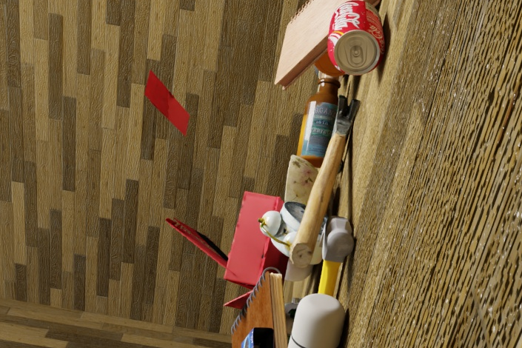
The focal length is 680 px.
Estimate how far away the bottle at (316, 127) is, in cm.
112.6
